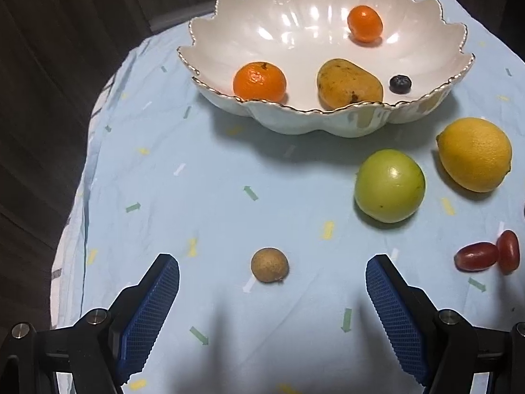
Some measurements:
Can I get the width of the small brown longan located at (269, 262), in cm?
2.3 cm
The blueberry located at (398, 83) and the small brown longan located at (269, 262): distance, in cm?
20.2 cm
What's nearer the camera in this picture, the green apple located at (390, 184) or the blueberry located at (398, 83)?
The green apple
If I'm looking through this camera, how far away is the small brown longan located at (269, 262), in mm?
176 mm
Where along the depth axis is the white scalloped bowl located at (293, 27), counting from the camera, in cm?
33.7 cm
